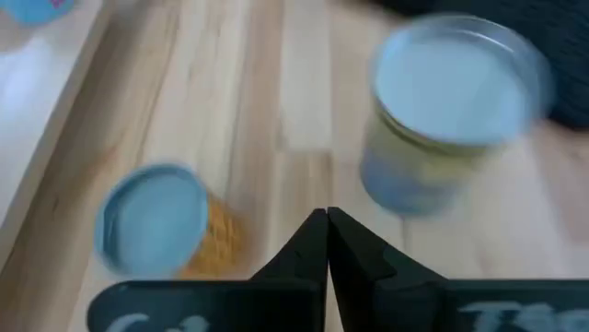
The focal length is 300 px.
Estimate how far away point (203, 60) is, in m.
0.26
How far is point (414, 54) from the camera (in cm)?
12.9
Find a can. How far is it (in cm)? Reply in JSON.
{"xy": [168, 234], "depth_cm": 14.4}
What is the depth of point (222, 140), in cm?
22.4
